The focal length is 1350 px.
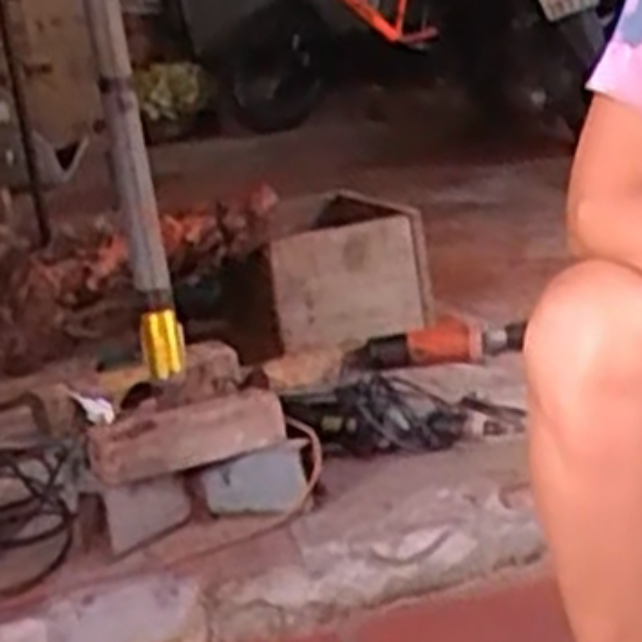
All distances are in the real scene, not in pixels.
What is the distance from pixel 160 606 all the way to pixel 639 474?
753 millimetres

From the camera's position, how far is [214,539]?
158.9 cm

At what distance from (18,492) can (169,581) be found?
331mm

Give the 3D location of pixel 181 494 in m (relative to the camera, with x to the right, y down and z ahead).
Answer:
(-0.163, 0.204, 1.637)

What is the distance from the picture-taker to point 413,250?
2.323 metres

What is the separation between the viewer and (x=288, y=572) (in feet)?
4.980

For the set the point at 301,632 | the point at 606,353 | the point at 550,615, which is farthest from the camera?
the point at 301,632

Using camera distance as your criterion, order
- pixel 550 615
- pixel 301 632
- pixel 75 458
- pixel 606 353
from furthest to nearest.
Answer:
pixel 75 458
pixel 301 632
pixel 550 615
pixel 606 353

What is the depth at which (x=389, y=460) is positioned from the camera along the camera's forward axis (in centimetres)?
178.3

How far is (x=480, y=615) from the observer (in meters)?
1.476

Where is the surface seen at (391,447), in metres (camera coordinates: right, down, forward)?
(0.094, 0.166, 1.793)

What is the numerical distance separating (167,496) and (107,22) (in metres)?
0.561

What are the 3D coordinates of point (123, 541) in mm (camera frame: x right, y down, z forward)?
(-226, 253, 1607)

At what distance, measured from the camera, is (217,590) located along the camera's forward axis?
4.955 feet

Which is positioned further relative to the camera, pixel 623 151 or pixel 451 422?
pixel 451 422

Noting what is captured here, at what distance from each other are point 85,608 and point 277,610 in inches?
8.09

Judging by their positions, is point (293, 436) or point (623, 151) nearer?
point (623, 151)

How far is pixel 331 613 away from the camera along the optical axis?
1.530 m

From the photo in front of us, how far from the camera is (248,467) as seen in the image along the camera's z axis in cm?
161.2

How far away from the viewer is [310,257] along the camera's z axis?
88.59 inches

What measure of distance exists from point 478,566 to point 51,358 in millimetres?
1067

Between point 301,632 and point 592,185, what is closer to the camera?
point 592,185

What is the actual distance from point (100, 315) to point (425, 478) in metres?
0.884
